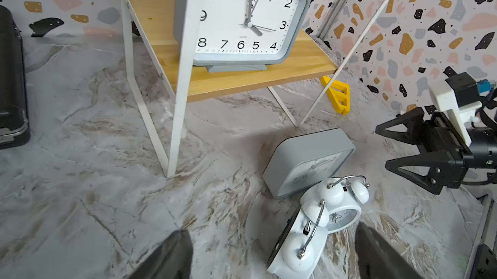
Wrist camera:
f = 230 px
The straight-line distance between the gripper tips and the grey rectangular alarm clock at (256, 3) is 22.0cm.
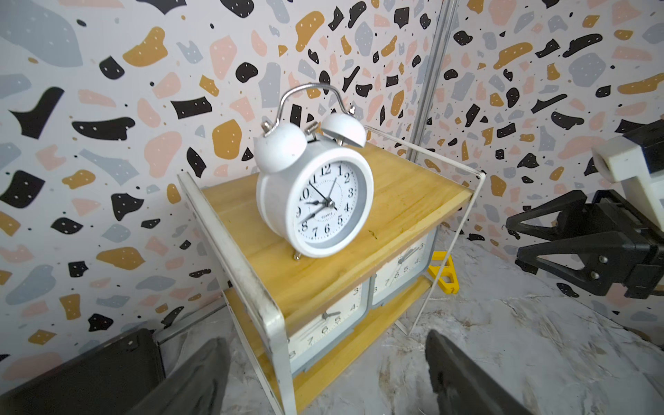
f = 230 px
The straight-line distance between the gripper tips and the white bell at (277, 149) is 10.1cm.
